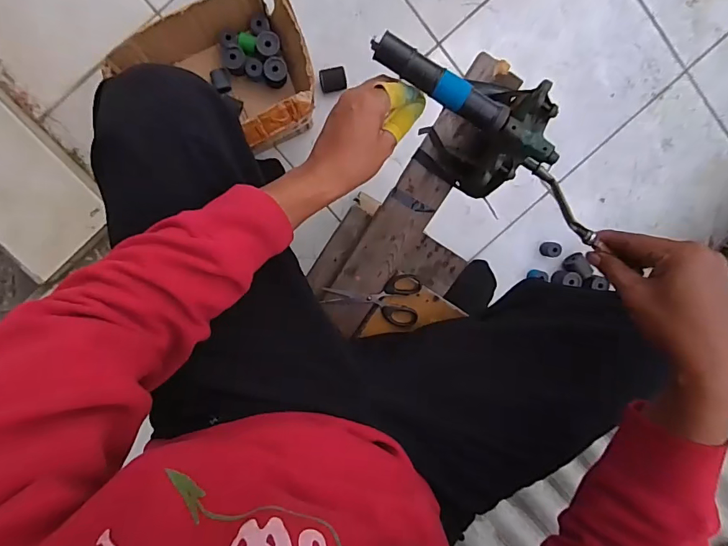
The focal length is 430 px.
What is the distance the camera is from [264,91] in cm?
86.6

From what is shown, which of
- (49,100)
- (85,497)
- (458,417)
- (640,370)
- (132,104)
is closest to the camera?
(85,497)

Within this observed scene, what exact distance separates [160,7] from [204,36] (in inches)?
5.12

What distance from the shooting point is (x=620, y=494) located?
15.76 inches

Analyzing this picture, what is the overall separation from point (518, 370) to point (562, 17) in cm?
78.7

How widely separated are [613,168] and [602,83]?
0.611 feet

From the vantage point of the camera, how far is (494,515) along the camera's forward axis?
871 mm

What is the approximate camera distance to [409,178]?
0.578 meters

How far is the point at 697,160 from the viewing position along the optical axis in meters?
1.014

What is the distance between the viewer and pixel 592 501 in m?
0.425

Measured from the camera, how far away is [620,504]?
397mm

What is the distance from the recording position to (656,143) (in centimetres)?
99.7

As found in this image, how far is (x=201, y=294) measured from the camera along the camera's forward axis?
0.386 metres

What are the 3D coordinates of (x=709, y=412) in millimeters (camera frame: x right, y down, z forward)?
(280, 113, 356)

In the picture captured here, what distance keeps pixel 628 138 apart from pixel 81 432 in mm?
1133

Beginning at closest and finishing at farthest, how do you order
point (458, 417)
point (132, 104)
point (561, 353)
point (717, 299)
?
point (717, 299) < point (132, 104) < point (561, 353) < point (458, 417)

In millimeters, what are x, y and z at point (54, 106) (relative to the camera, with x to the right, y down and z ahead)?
(-616, -331, 827)

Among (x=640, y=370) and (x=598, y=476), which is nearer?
(x=598, y=476)

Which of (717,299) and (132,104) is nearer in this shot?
(717,299)

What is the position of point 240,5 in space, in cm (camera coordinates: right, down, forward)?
(-23.0, -49.3, 77.7)

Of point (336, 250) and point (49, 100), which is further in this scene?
point (49, 100)

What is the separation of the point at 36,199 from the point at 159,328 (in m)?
0.653

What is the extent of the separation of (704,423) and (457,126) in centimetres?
40.5
